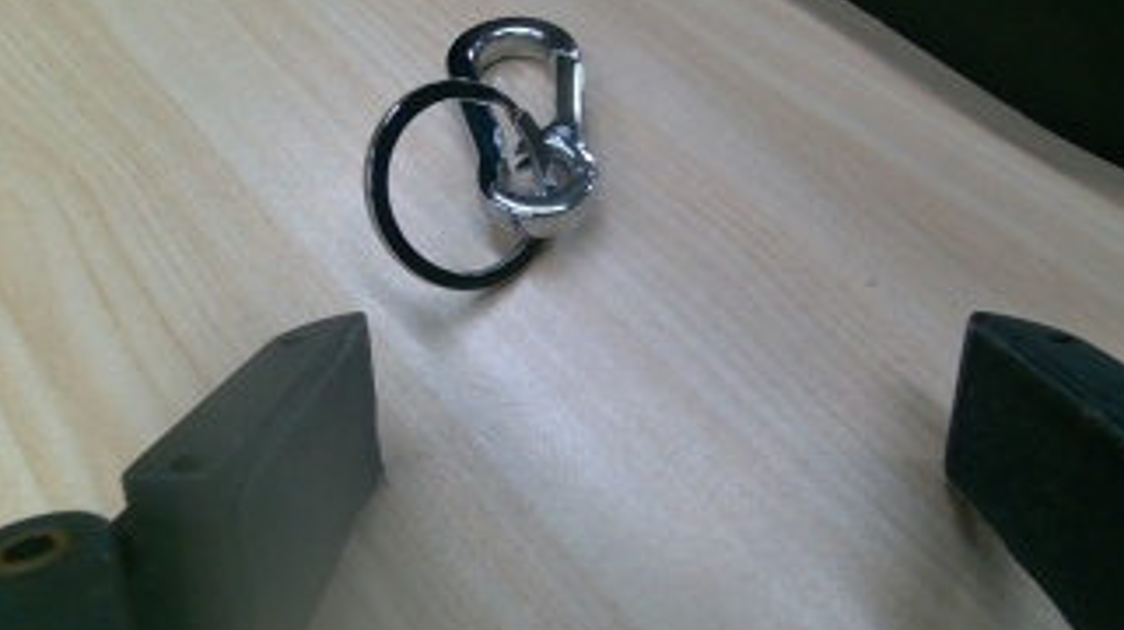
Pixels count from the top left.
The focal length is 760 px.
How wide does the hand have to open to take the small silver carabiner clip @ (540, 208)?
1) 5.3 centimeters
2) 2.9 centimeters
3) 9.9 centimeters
2
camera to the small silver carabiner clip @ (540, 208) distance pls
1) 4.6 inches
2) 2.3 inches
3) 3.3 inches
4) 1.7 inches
1
